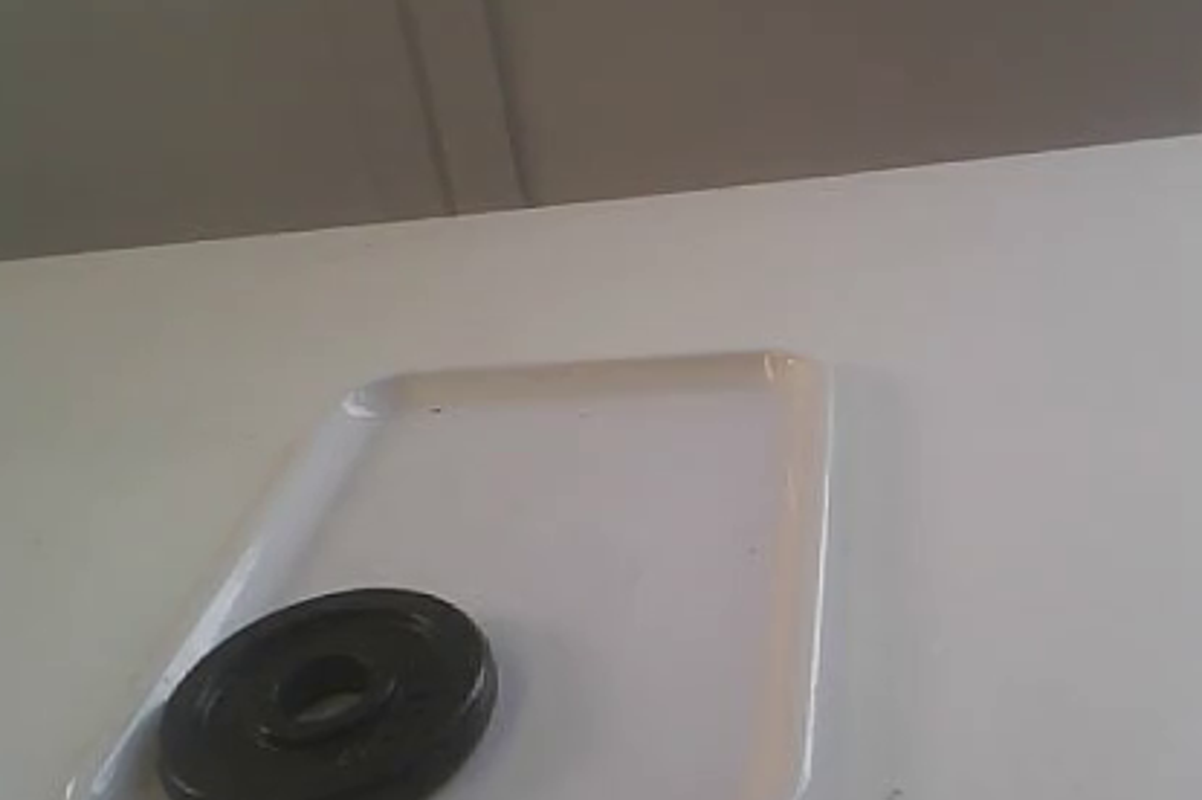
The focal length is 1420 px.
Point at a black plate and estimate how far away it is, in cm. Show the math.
Location: (409, 688)
Edges: (161, 776), (493, 665)
Span in the image = √((493 − 161)² + (776 − 665)²) = 350 px
True span ≈ 9.4 cm
Distance from the camera = focal length × true span / span in the image = 1420 × 9.4 / 350 = 38.1 cm
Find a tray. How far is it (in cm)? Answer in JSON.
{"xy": [615, 500], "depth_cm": 48.3}
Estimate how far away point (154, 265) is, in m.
0.74
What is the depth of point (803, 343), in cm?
55.3
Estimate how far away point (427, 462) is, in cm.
52.5
